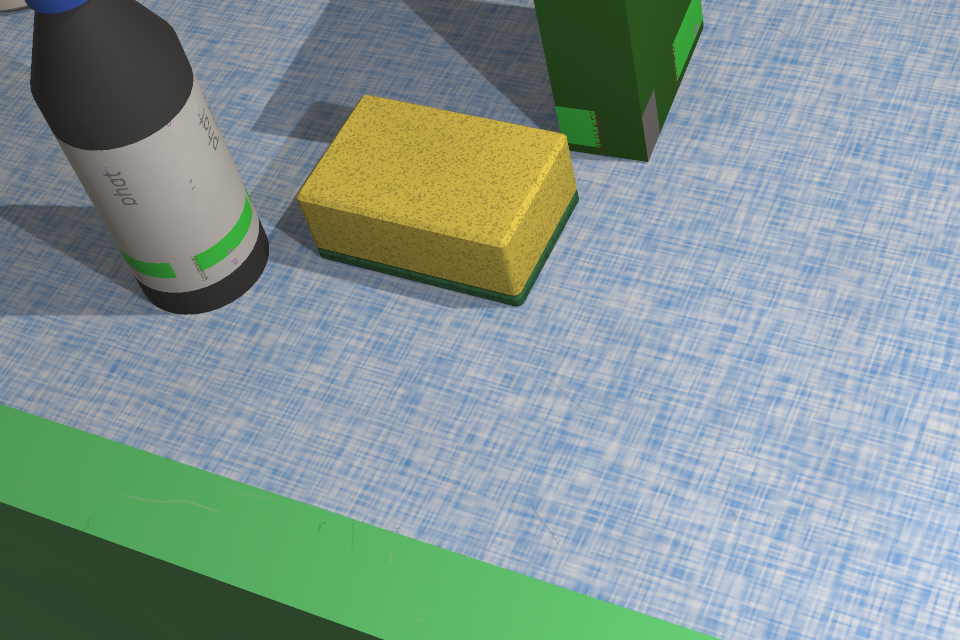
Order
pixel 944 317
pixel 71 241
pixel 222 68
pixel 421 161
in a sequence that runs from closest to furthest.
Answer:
pixel 944 317 < pixel 421 161 < pixel 71 241 < pixel 222 68

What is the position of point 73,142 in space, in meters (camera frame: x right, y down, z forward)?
(-0.151, -0.066, 0.572)

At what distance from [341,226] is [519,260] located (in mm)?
77

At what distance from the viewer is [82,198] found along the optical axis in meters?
0.704

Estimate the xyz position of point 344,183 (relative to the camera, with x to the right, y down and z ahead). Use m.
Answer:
(-0.055, -0.055, 0.622)

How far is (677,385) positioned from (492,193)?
105 millimetres

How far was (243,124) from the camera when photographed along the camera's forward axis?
71.5cm

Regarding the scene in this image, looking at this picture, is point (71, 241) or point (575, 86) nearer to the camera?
point (575, 86)

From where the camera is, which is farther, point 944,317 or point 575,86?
point 575,86

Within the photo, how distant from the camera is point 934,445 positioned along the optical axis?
0.543 m

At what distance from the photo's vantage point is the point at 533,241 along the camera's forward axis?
0.610 metres

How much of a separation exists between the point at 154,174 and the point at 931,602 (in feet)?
1.048

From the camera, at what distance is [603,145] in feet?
2.143

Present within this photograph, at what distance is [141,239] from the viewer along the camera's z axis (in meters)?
0.611

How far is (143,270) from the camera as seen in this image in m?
0.630

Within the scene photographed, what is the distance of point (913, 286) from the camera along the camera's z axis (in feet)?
1.925

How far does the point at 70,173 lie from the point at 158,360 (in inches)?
5.16

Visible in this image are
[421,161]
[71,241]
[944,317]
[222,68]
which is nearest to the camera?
[944,317]

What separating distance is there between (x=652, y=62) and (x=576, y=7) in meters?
0.052

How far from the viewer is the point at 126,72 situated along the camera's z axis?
55.4 centimetres

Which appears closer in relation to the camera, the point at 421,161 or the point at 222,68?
the point at 421,161

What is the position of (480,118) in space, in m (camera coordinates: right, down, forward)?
(0.000, -0.083, 0.630)
